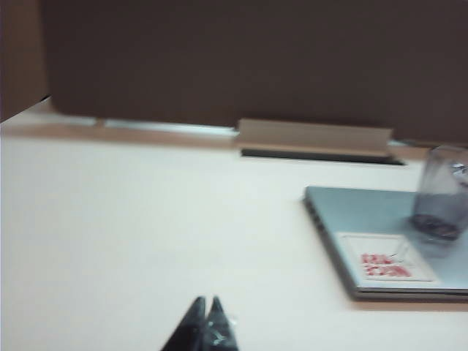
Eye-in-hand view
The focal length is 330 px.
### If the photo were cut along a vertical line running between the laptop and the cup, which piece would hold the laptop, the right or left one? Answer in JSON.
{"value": "left"}

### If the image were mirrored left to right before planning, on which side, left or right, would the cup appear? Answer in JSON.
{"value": "left"}

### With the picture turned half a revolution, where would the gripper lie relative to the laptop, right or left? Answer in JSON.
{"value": "right"}

